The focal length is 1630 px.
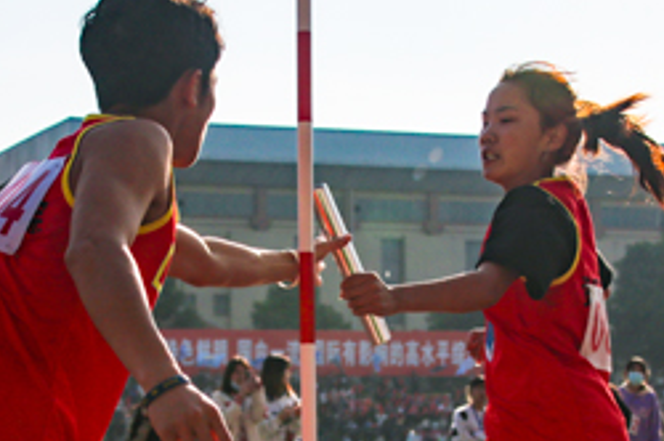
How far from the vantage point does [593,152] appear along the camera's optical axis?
4988 millimetres

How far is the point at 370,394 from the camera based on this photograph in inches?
2319

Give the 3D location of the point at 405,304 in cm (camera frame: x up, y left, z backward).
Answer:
(-21, -19, -413)

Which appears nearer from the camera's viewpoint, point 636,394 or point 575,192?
point 575,192

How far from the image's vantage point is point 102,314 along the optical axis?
258cm

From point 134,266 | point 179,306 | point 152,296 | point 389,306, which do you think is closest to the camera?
point 134,266

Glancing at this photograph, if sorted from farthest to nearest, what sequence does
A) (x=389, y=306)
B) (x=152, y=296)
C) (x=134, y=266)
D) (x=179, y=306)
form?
1. (x=179, y=306)
2. (x=389, y=306)
3. (x=152, y=296)
4. (x=134, y=266)

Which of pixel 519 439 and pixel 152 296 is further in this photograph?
pixel 519 439

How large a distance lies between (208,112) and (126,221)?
22.4 inches

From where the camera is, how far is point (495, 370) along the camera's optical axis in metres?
4.44

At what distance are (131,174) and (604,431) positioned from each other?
1944 mm

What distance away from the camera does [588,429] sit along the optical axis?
4.25 m

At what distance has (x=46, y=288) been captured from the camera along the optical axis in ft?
9.25

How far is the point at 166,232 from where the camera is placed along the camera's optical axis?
2951 millimetres

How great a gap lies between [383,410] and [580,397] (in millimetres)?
50555

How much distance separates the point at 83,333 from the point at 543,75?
225 centimetres

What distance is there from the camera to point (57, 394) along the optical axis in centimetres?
279

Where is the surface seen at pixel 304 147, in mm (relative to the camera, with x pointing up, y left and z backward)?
(167, 64, -3751)

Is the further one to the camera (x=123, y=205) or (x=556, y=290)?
(x=556, y=290)

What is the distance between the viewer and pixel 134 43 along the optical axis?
10.0ft

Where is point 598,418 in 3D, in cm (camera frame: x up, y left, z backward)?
(-52, -71, -428)

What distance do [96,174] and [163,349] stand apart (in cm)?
35

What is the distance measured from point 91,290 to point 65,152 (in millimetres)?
464
